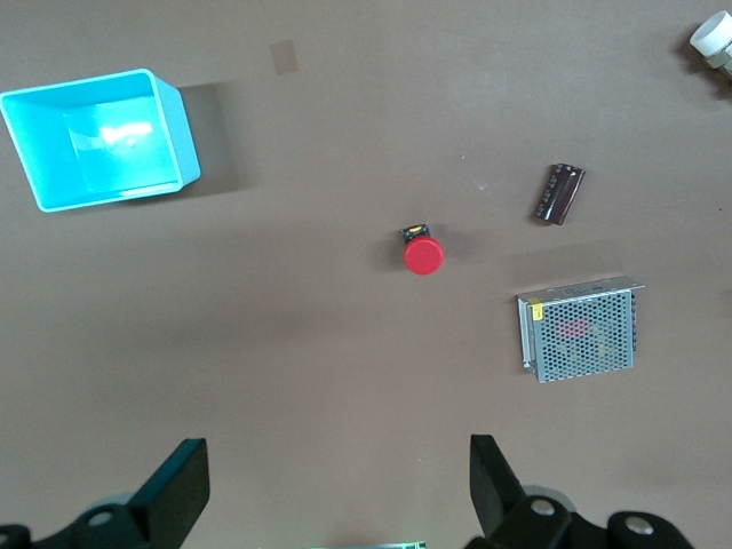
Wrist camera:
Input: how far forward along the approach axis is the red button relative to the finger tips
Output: Estimated 271 mm.
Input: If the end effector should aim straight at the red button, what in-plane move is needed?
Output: Go 62 mm to the right and 66 mm up.
